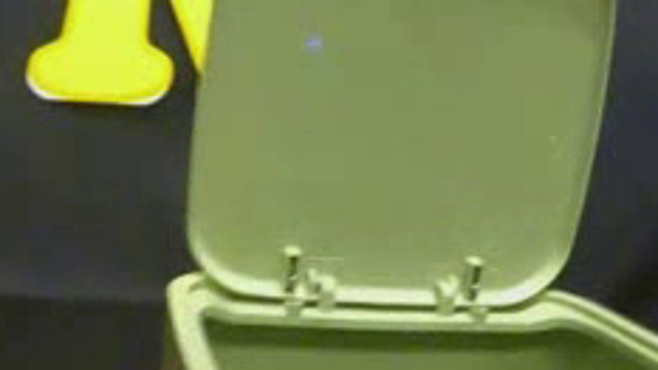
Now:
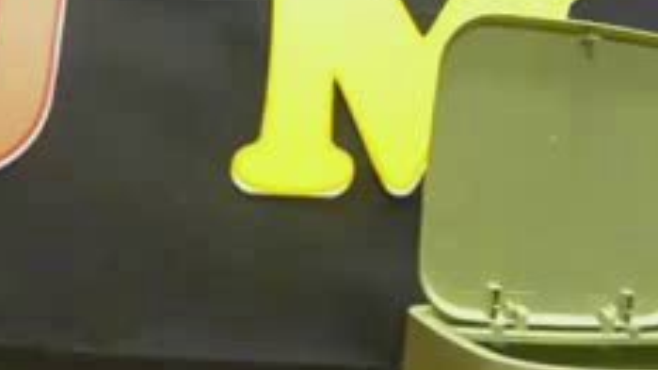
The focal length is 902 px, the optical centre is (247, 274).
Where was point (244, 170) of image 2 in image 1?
[42, 73]
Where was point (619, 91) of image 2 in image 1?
out of view
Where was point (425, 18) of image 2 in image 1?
out of view
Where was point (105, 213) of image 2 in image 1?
out of view
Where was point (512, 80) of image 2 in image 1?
out of view
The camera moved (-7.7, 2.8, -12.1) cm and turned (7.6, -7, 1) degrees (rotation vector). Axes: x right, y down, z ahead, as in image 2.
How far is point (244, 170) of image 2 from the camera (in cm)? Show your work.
Same point in image 1: (42, 73)
Lens distortion: too large to triangulate
Estimated depth ≈ 81.4 cm
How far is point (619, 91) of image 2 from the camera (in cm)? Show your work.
Same point in image 1: out of view, so can't triangulate
Estimated depth ≈ 49.0 cm
